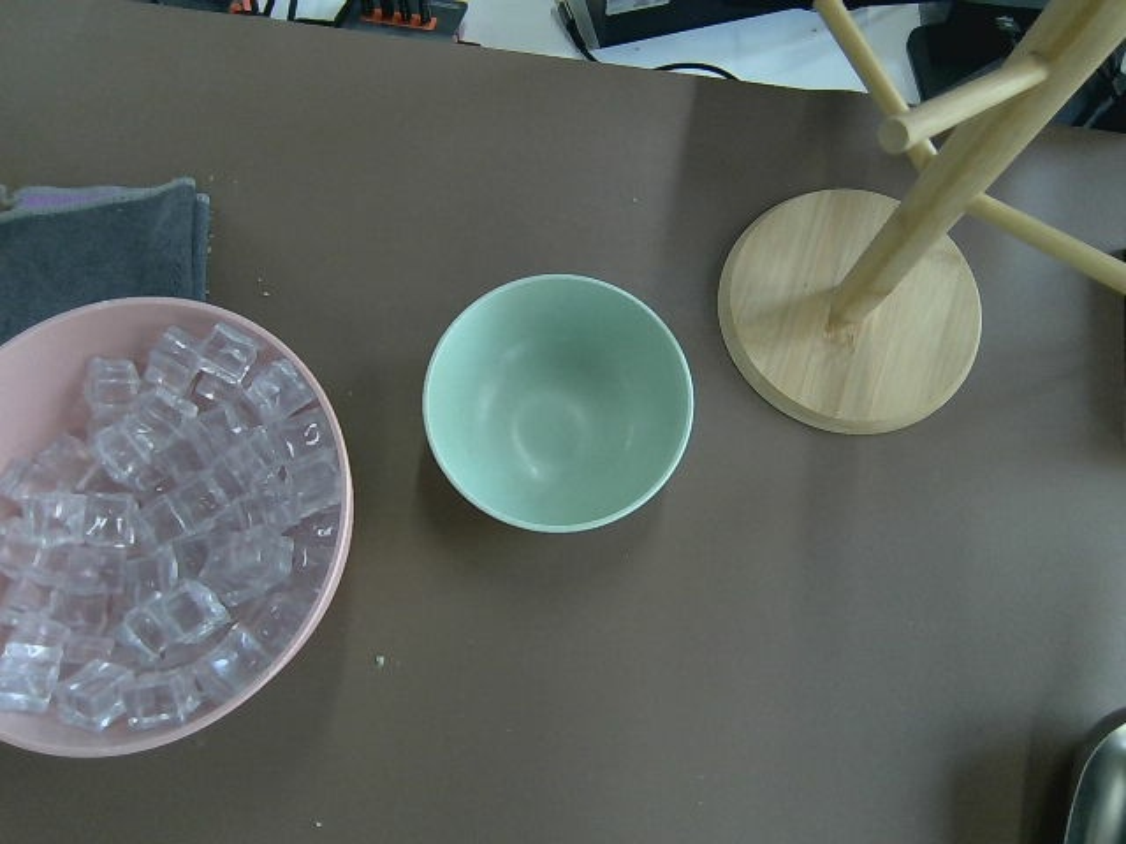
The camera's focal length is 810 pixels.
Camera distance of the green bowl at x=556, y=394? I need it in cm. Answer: 44.9 cm or so.
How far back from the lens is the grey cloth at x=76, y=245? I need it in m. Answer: Its depth is about 0.479 m.
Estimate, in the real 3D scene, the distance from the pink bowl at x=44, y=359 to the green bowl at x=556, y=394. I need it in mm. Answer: ~251 mm
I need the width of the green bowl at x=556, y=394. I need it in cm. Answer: Around 13.3 cm across.
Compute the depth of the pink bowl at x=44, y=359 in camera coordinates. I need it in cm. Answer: Estimated at 38.5 cm.
